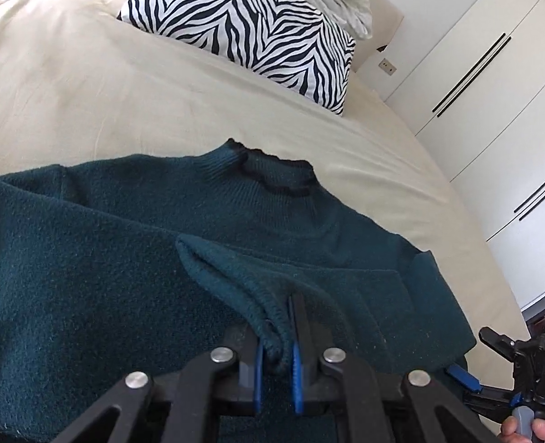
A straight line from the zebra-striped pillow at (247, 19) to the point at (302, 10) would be 16.1 cm long.
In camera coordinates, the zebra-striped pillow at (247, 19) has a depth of 47.2 cm.
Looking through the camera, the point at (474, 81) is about 146.1 cm away.
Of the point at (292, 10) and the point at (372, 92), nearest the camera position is the point at (292, 10).
